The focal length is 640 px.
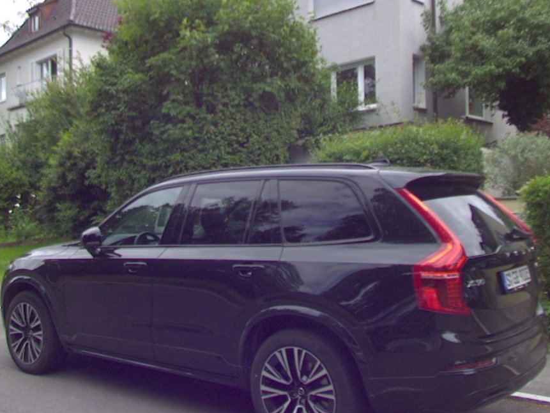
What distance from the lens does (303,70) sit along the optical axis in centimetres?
1400

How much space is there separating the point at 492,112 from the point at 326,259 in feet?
61.5

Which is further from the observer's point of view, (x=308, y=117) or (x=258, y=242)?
(x=308, y=117)

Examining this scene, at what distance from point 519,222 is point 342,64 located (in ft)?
49.7

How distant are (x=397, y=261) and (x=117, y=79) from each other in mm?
11051

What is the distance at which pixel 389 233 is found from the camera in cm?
367

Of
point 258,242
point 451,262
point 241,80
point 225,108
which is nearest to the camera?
point 451,262

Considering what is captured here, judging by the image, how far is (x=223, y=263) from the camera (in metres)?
4.18

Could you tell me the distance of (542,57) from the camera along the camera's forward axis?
16.2 metres

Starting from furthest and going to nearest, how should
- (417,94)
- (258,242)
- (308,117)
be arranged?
(417,94) > (308,117) > (258,242)

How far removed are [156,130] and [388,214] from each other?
996 cm

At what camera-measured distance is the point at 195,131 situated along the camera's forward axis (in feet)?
41.7

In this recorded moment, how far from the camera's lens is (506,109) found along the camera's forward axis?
58.1 ft

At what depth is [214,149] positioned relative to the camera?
12.7 m

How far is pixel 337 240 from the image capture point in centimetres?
390

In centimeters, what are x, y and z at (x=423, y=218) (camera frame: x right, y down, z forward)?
(80, 7, 359)

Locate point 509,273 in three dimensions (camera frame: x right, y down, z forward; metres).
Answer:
(1.32, 0.37, 3.78)

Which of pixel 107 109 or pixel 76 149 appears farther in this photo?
pixel 76 149

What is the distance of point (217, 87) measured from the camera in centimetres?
1284

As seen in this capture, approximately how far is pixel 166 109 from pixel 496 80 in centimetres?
824

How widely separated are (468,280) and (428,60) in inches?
596

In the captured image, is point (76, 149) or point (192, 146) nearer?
point (192, 146)

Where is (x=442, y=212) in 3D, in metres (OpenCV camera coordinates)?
(0.92, 0.03, 3.64)
